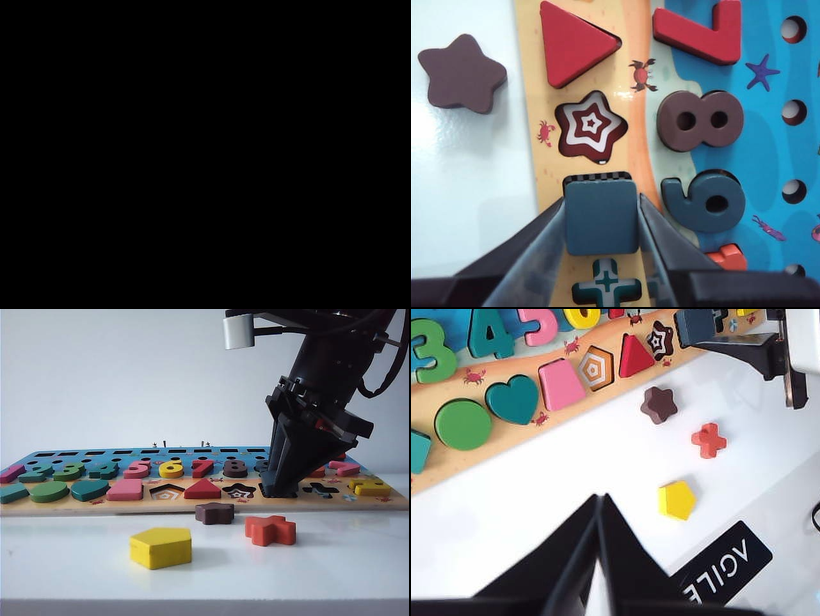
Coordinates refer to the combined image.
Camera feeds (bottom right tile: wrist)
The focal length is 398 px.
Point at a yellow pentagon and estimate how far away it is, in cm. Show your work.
Location: (676, 499)
Edge pixels: (675, 481), (677, 519)
Apparent size = sqrt((677 - 675)**2 + (519 - 481)**2) = 38 px
Actual size ~ 3.1 cm
Depth = focal length * actual size / apparent size = 398 * 3.1 / 38 = 32.5 cm
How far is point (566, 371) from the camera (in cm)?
28.7
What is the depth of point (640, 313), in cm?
33.1
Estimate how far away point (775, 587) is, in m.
0.44
